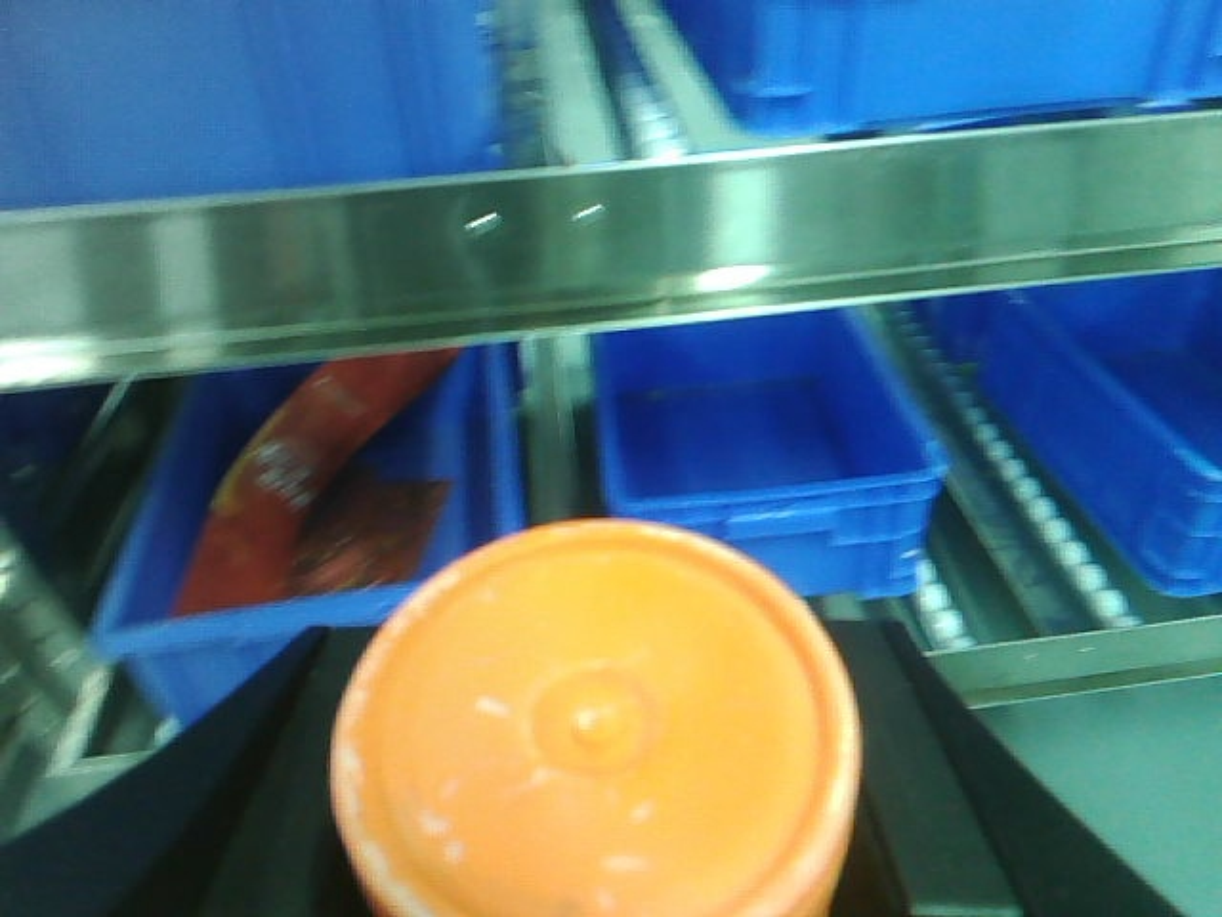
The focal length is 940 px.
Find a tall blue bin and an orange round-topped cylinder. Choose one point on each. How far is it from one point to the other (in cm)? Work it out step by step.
Tall blue bin: at (1138, 333), depth ~ 101.1 cm
Orange round-topped cylinder: at (600, 725), depth ~ 8.7 cm
Difference in the image plane ~ 60.2 cm
Depth difference = 101.1 - 8.7 = 92.4 cm
Distance = sqrt(difference in the image plane**2 + depth difference**2) = sqrt(60.2**2 + 92.4**2) = 110.3 cm
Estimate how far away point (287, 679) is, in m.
0.100
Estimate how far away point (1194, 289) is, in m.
1.047
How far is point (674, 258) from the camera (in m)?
0.562
